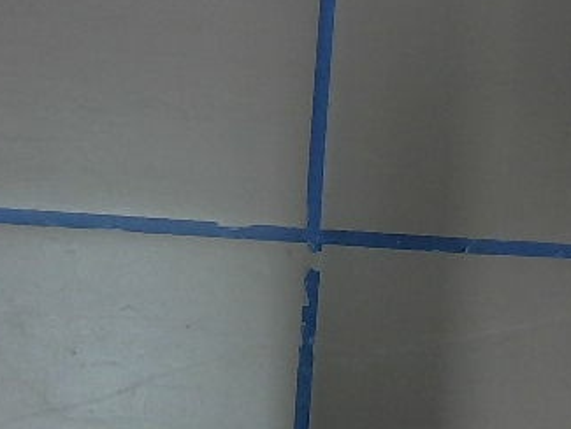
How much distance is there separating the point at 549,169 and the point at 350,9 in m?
0.169

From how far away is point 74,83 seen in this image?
1.715ft

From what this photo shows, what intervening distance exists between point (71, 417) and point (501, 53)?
0.370 metres

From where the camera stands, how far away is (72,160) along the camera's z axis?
1.724ft

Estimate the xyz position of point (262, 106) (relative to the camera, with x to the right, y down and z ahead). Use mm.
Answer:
(-15, -71, 529)

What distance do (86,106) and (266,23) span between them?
127mm

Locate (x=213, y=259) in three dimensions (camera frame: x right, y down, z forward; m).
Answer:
(-0.047, 0.029, 0.532)

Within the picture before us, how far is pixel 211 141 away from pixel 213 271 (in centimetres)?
8.5

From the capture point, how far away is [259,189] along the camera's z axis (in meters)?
0.531

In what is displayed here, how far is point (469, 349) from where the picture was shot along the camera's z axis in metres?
0.543

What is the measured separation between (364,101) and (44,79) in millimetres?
207

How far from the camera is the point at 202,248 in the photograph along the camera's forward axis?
53.2 centimetres

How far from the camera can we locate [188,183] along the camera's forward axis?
0.529m

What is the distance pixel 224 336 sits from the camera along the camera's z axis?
0.535 metres

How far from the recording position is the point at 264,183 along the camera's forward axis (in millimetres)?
531

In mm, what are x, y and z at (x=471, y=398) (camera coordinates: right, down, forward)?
(125, 123, 545)

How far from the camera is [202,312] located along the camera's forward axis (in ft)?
1.751

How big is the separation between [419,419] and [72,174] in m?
0.279
